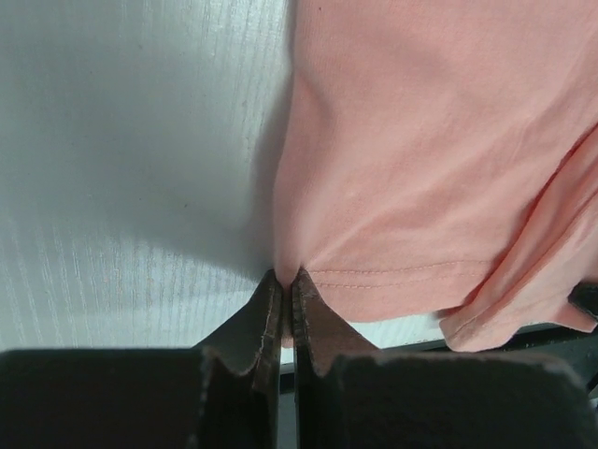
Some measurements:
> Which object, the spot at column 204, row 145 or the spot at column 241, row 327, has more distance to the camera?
the spot at column 204, row 145
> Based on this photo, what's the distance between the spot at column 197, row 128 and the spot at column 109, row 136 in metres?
0.023 m
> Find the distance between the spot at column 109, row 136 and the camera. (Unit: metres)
0.105 m
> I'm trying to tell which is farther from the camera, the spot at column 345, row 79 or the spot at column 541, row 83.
the spot at column 541, row 83
